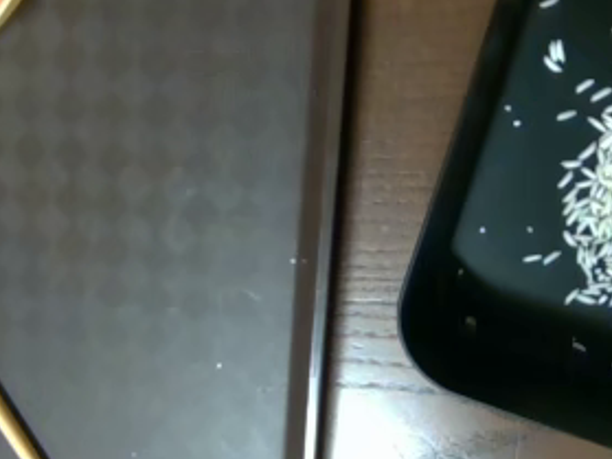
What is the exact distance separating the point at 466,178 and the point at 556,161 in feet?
0.097

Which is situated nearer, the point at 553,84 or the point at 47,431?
the point at 553,84

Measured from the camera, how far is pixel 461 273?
24.8 cm

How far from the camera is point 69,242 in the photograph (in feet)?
0.924

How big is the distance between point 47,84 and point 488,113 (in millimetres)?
161

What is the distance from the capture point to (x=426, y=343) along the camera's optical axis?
23.6 cm

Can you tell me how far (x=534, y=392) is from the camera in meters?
0.236

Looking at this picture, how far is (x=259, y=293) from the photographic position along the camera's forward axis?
266 mm

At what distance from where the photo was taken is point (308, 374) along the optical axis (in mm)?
266

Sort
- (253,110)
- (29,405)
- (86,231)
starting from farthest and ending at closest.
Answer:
(29,405) → (86,231) → (253,110)

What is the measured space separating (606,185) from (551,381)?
69 mm

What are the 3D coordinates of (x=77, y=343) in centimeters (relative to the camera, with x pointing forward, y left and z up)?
(28.9, 9.3, -4.7)

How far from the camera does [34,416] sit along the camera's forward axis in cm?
30.1

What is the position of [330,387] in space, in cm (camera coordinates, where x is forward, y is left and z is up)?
(27.1, -0.9, -6.1)

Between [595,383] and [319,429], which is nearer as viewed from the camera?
[595,383]

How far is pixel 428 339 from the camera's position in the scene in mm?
239

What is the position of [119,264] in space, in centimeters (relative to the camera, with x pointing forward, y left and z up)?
(27.8, 7.2, -1.4)

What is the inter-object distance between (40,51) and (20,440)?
0.162 m

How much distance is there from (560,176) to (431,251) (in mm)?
49

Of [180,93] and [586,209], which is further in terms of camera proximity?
[180,93]

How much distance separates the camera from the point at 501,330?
9.77 inches

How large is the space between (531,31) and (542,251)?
0.234 ft

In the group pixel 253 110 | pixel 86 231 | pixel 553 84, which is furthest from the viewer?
pixel 86 231
